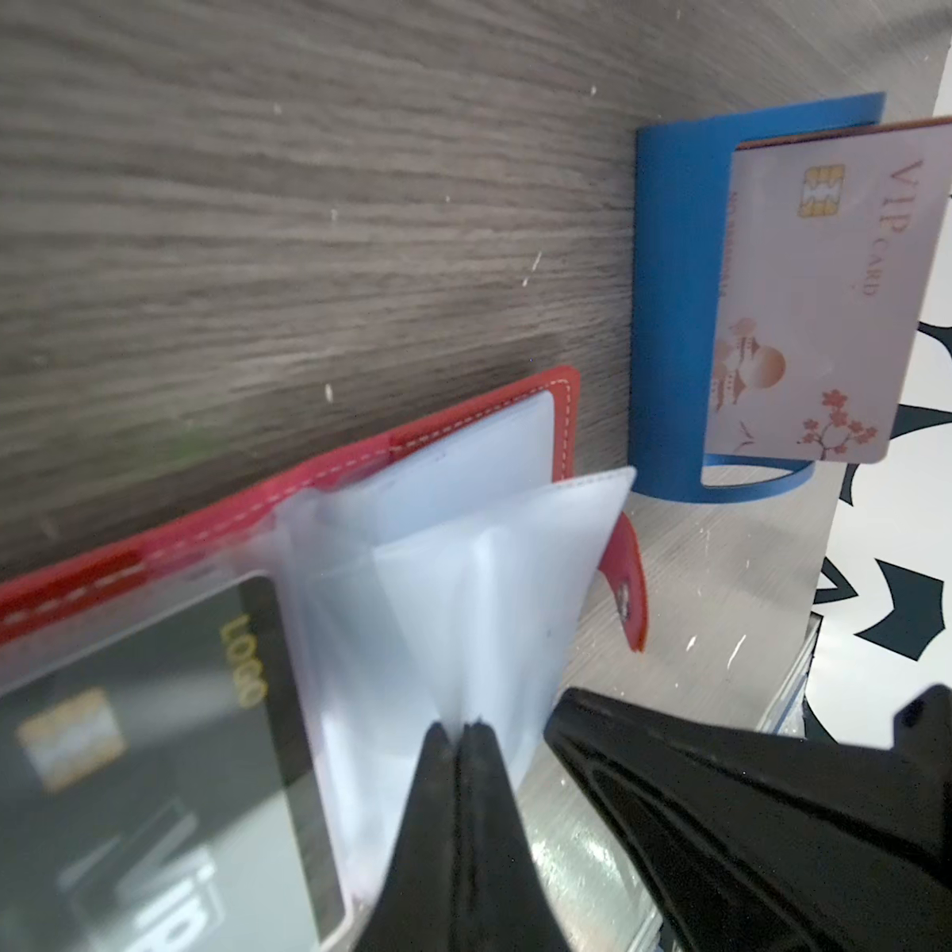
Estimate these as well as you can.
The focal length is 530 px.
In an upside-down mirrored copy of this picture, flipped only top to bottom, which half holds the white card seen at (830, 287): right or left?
right
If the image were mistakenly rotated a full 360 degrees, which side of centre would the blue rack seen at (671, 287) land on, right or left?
right
